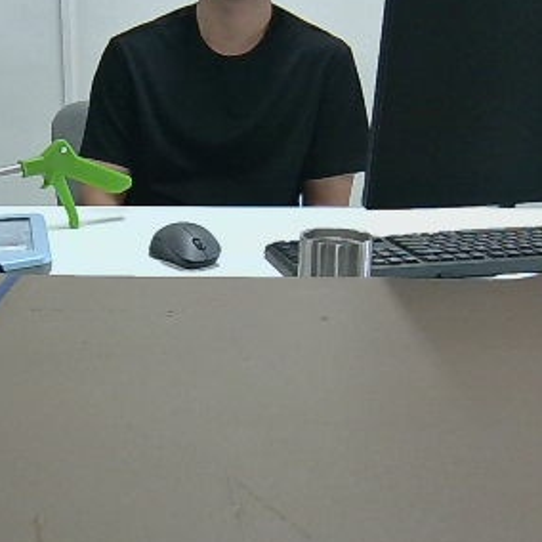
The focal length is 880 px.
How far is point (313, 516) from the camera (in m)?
0.354
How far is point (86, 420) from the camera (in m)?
0.434
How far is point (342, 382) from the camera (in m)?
0.479
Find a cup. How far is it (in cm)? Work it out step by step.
Position in the image: (331, 252)
Opposite edges: (300, 251), (371, 251)
Apparent size = 371 - 300 = 71 px
Physical size ≈ 5.5 cm
Depth = focal length × physical size / apparent size = 880 × 5.5 / 71 = 68.2 cm
